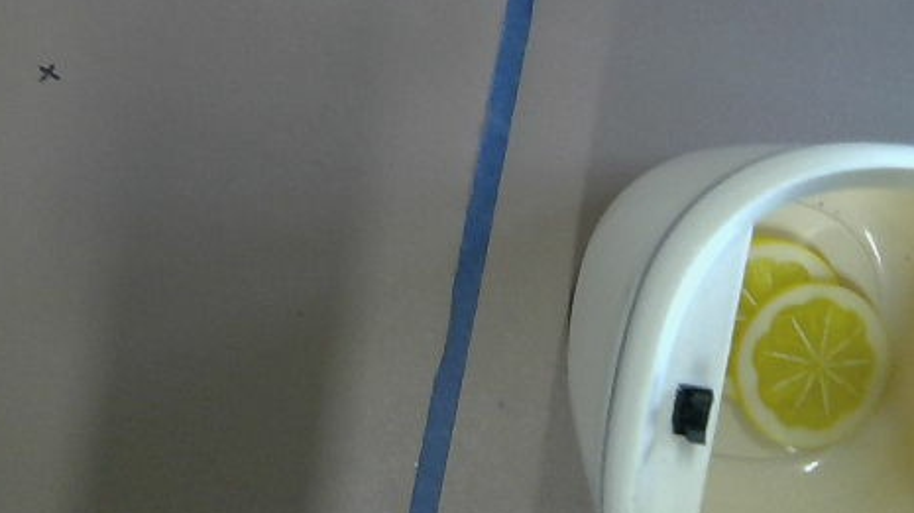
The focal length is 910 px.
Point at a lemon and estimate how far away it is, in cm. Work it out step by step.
Position in the image: (810, 368)
Opposite edges: (753, 423), (870, 306)
Size in the image = sqrt((870 - 753)^2 + (423 - 306)^2) = 165 px
Real size: about 5.9 cm
Distance = focal length * real size / size in the image = 910 * 5.9 / 165 = 32.5 cm
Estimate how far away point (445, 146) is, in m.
0.334
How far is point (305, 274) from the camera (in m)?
0.336
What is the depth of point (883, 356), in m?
0.328
